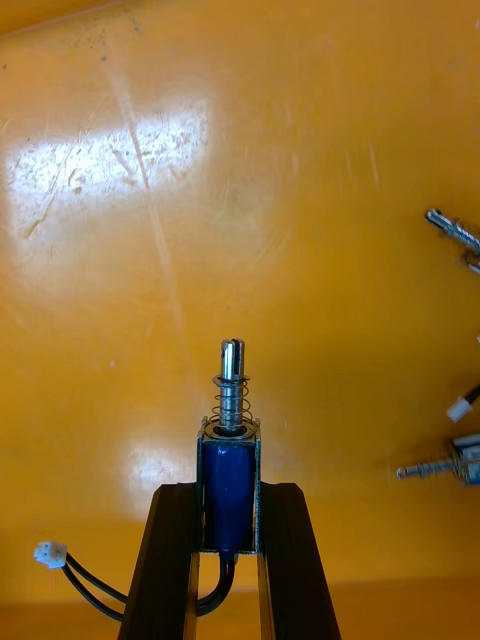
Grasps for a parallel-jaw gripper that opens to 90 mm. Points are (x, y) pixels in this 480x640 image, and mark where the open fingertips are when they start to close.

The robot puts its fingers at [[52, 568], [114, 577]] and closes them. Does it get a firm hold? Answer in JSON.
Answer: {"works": false, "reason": "slips"}

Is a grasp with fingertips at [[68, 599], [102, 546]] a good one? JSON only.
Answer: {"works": true}

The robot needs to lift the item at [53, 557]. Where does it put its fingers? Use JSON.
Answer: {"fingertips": [[70, 592], [97, 553]]}

